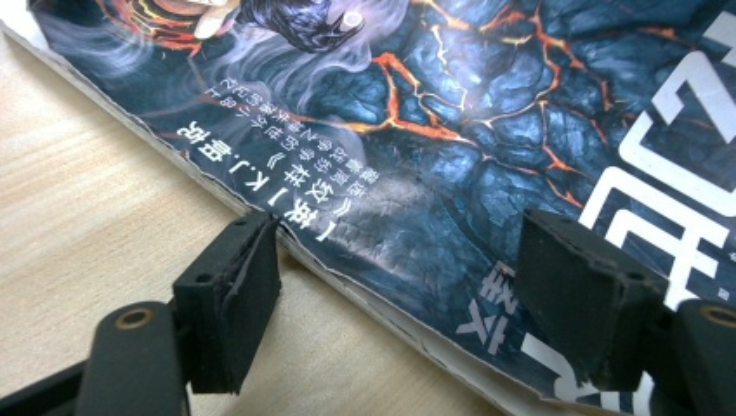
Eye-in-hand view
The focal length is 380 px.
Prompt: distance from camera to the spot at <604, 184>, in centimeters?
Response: 11.2 centimeters

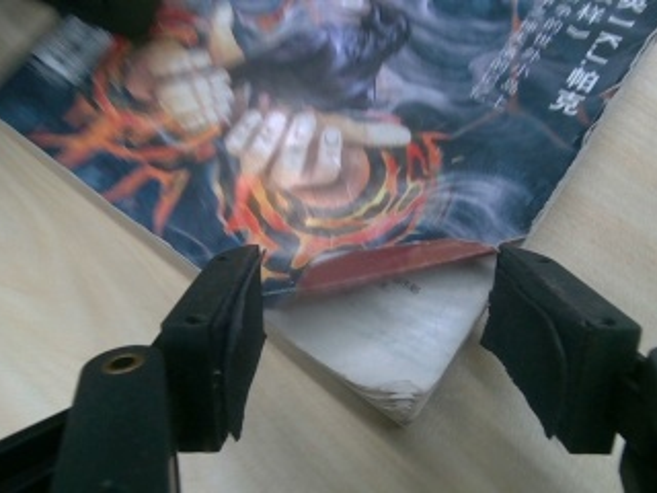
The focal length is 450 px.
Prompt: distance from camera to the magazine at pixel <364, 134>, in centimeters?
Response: 11.4 centimeters

